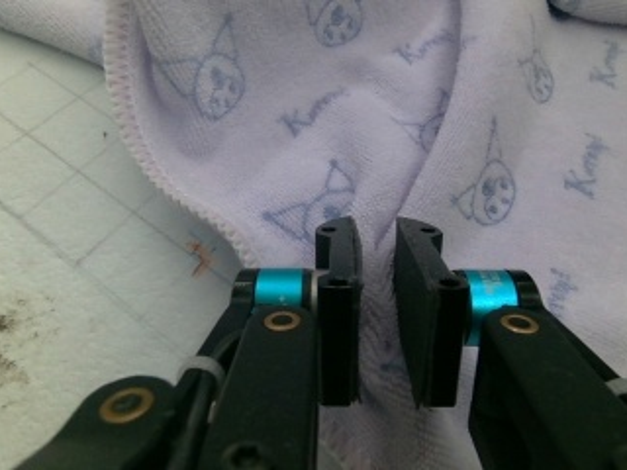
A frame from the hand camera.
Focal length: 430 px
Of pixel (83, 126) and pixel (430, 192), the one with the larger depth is pixel (83, 126).
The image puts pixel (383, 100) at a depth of 0.132 metres.
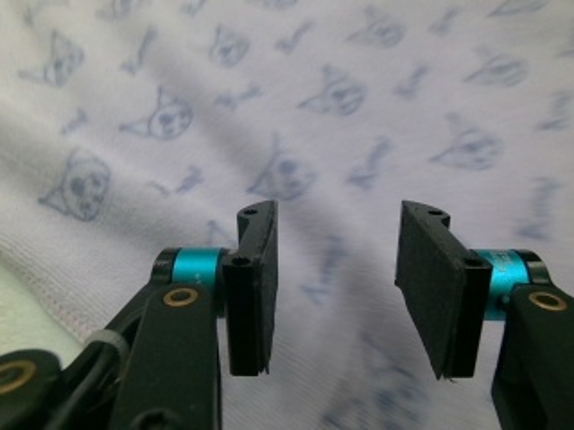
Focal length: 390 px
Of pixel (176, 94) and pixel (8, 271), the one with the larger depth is pixel (176, 94).
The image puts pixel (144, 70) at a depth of 0.184 metres.
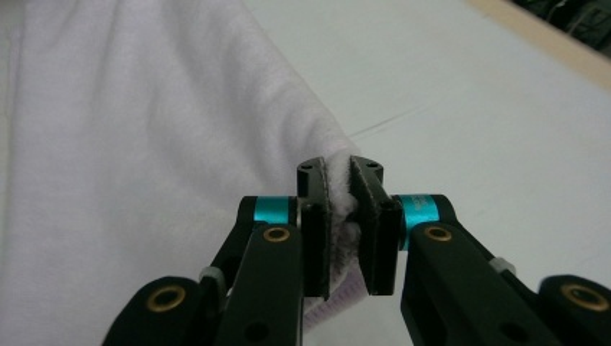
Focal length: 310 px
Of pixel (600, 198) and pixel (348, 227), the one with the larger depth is pixel (600, 198).
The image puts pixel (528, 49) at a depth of 0.272 metres.
